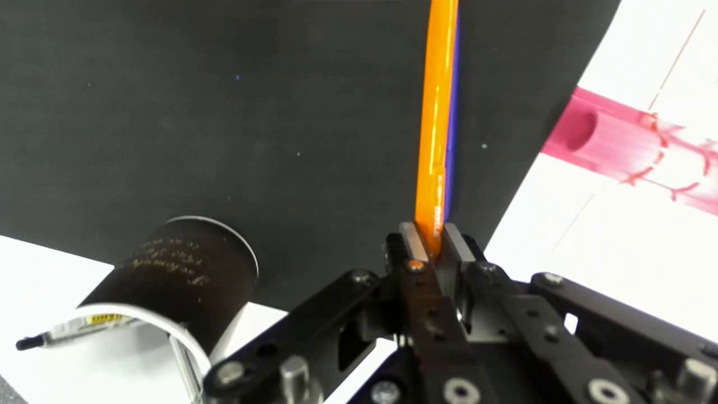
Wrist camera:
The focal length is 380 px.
Q1. What depth does the camera see the pink curled strip seen at 616,135 at?
A1. 215 mm.

Q2. the depth at the black mug seen at 185,274?
A2. 215 mm.

Q3. How far does the camera sit from the spot at pixel 581,217?
A3. 264 mm.

Q4. Estimate how far from the lens the spot at pixel 111,191 is.
A4. 270 mm.

Q5. Estimate how far from the lens the black mat seen at 281,101 is.
A5. 237 mm.

Q6. How far does the camera sit from the spot at pixel 380,183?
A6. 256 mm.

Q7. Next: the spot at pixel 315,305 or the spot at pixel 37,100, which is closer to the camera?
A7. The spot at pixel 315,305.

Q8. the spot at pixel 696,159 further than 400 mm from cam
True or false?
A8. False.

